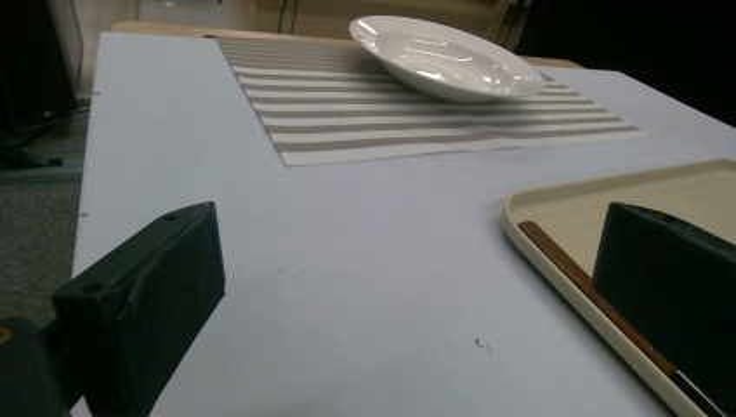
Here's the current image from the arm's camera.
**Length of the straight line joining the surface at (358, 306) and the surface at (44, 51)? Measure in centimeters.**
142

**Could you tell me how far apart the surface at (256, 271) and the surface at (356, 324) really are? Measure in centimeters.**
5

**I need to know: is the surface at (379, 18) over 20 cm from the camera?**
yes

